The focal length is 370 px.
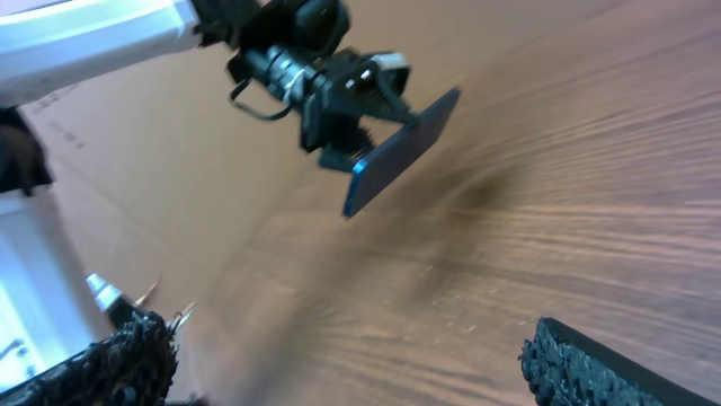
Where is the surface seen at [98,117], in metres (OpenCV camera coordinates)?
(-0.591, -0.191, 0.827)

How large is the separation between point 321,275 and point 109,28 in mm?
381

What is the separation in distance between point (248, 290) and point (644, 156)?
638mm

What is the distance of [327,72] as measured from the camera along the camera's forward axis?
30.8 cm

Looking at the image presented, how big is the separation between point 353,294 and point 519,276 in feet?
0.686

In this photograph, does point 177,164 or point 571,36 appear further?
point 177,164

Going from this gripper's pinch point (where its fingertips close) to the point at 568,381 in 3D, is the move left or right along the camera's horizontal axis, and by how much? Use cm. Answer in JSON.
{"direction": "right", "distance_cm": 4.7}

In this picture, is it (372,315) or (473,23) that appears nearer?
(372,315)

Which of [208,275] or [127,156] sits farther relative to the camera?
[208,275]

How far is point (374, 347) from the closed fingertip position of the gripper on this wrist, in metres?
0.284

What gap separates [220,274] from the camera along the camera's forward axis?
3.010 ft

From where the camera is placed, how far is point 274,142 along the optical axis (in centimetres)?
106.6

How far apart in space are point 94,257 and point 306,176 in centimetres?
53.4

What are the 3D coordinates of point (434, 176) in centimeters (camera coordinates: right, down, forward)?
(10.9, -3.5, 51.6)

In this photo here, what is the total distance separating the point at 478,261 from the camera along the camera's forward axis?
13.54 inches

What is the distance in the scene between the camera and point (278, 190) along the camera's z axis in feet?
3.522

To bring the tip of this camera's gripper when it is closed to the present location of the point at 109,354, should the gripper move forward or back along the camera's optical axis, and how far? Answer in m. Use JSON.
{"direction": "back", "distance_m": 0.025}

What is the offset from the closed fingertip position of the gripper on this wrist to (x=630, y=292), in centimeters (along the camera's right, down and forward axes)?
(17.6, 2.4, 13.8)

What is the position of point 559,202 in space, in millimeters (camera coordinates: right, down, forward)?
(181, 1, 326)

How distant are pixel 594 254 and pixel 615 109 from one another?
0.177m

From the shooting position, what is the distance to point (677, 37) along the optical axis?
37.2 cm

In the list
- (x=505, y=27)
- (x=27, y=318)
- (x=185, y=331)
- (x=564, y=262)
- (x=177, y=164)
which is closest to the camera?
(x=564, y=262)

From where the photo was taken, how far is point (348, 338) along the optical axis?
0.394 m

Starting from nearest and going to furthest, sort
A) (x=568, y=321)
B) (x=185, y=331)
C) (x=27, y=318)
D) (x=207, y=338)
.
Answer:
1. (x=568, y=321)
2. (x=27, y=318)
3. (x=207, y=338)
4. (x=185, y=331)

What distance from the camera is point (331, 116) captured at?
0.360m

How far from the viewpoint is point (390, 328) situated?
14.20 inches

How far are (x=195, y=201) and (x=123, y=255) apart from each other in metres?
0.204
